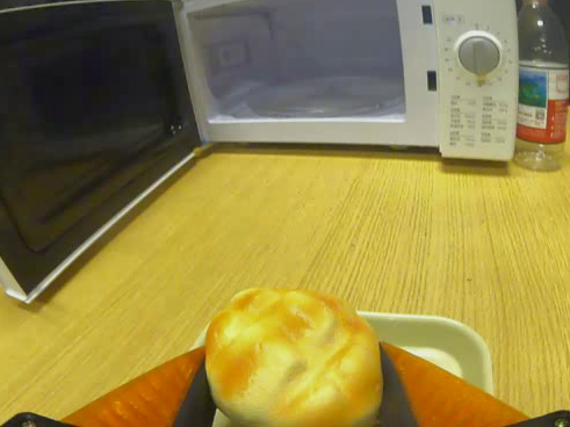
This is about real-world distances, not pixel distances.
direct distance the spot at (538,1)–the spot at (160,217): 47.4 centimeters
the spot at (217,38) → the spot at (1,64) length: 31.1 centimeters
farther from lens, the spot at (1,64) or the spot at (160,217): The spot at (160,217)
